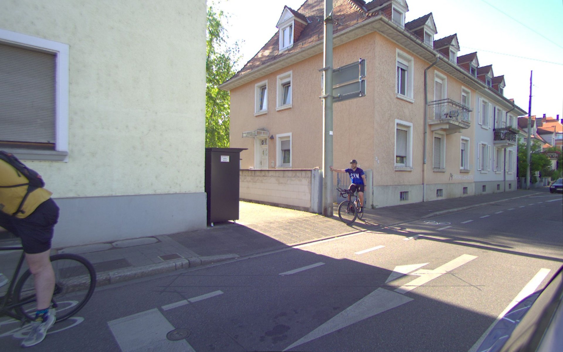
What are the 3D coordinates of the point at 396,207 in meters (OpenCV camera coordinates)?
(4.98, 1.39, 12.18)

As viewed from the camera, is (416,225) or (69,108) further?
(416,225)

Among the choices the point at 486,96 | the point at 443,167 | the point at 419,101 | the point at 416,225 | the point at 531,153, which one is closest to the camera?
the point at 416,225

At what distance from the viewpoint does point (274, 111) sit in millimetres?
17139

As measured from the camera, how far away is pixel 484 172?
21537 millimetres

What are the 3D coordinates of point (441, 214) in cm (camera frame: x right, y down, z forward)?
(626, 154, 1114)

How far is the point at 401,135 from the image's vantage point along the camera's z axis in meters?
13.9

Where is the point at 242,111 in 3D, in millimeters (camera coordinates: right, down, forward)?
(-2402, -3966, 19791)

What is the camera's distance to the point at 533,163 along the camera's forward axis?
3194 cm

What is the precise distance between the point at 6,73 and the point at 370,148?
11.3 metres

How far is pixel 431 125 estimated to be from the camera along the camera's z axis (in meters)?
15.6

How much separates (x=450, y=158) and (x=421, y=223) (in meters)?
10.4

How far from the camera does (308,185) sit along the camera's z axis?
10292 millimetres

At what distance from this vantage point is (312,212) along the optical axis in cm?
977

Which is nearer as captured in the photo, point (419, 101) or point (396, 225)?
point (396, 225)

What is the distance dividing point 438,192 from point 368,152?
266 inches

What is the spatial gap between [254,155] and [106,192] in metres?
13.0

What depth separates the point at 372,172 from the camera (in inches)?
473

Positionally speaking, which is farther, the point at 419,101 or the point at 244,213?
the point at 419,101

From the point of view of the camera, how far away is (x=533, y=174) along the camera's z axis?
109 feet

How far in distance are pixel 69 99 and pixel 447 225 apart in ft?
32.8

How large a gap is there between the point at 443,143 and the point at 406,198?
5.49 metres

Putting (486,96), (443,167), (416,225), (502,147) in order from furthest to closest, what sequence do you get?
(502,147)
(486,96)
(443,167)
(416,225)
